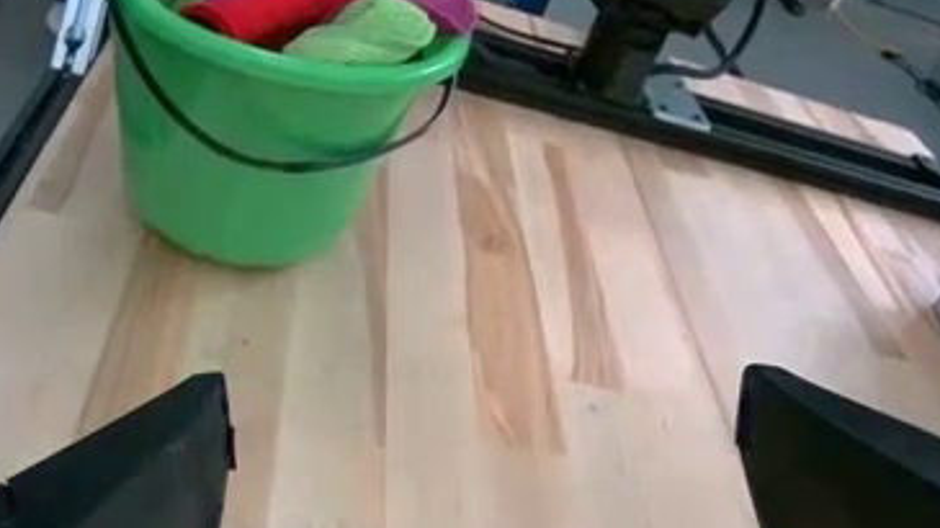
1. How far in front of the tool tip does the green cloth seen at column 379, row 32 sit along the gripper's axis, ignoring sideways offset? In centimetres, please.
24.1 centimetres
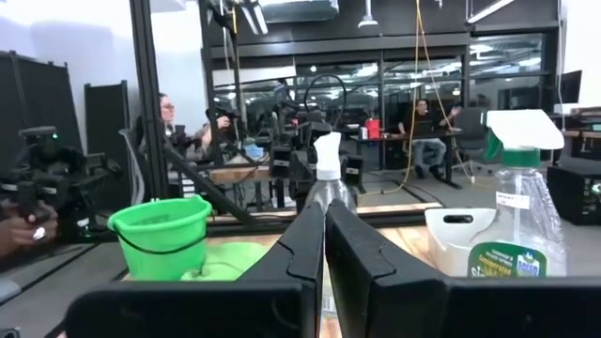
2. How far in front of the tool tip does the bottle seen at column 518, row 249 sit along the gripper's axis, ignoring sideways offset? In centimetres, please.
15.5 centimetres
